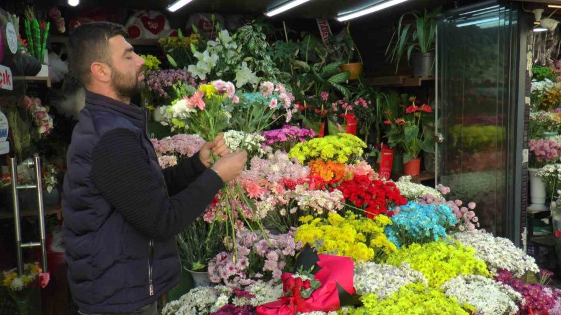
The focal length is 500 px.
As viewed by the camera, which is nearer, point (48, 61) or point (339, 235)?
point (339, 235)

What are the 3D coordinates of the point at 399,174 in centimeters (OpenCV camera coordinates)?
(111, 16, 468)

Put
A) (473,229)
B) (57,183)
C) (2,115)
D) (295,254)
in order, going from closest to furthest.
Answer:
(2,115) < (295,254) < (473,229) < (57,183)

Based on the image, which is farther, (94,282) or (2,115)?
(2,115)

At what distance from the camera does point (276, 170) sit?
9.04 ft

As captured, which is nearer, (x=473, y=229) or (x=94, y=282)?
(x=94, y=282)

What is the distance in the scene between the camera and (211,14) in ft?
16.3

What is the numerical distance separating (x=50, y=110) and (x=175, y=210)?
3.24m

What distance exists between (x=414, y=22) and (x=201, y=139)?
2604 mm

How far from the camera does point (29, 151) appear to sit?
92.9 inches

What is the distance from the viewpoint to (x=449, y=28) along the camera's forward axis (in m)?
4.22

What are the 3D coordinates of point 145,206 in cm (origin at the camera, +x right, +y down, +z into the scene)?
(-38, 14, 142)

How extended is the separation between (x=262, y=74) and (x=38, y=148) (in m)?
1.85

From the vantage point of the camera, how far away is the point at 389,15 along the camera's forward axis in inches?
197

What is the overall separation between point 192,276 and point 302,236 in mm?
663

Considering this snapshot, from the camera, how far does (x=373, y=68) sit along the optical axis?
517cm

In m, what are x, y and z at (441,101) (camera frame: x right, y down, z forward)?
(1.40, -0.49, 4.36)

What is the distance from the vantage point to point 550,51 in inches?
188

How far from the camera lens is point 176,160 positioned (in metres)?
2.78

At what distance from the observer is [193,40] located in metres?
4.14

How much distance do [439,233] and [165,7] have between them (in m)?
3.44

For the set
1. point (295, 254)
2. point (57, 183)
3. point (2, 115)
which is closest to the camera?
point (2, 115)

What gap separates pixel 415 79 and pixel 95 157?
3558 millimetres
